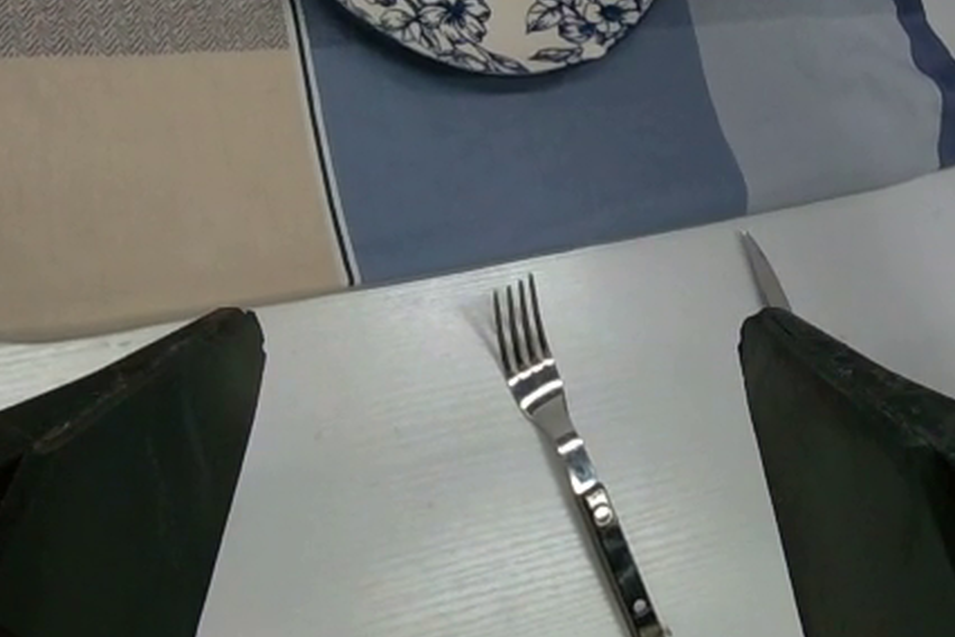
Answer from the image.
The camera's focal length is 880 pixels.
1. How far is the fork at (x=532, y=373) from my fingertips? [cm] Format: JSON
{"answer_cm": 25.0}
